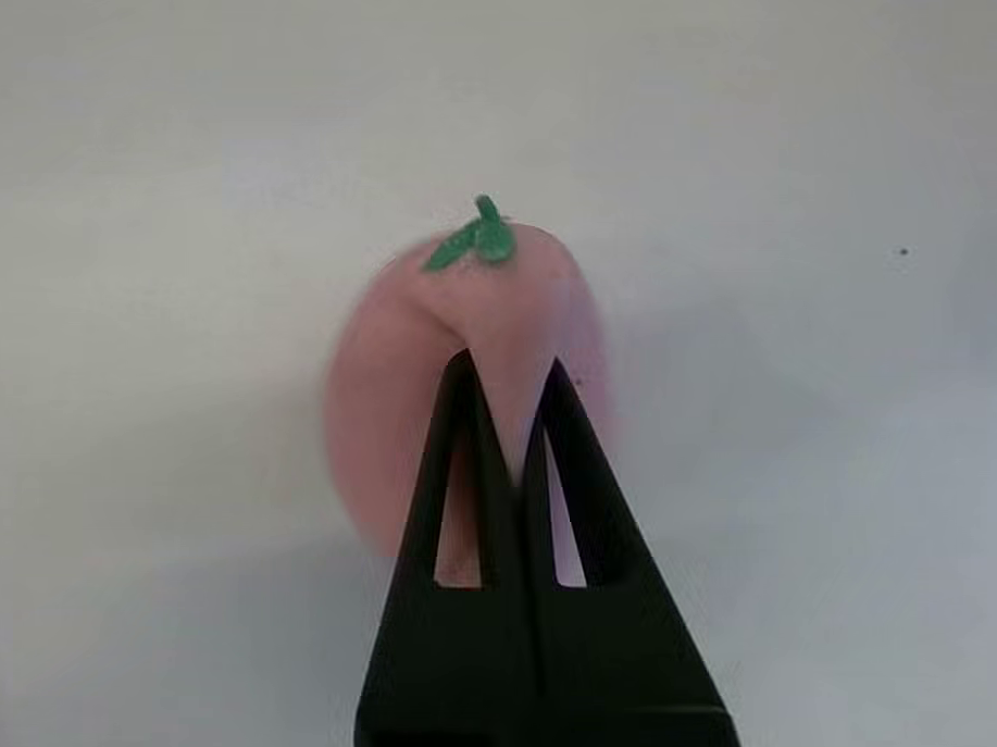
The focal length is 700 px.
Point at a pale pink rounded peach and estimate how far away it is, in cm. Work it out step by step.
Position in the image: (394, 362)
Edges: (326, 441), (593, 300)
Size in pixels = √((593 - 326)² + (441 - 300)²) = 302 px
Actual size ≈ 7.1 cm
Distance = focal length × actual size / size in pixels = 700 × 7.1 / 302 = 16.5 cm
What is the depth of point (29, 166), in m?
0.148
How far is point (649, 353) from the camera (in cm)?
16.9
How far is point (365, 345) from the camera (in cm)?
15.7
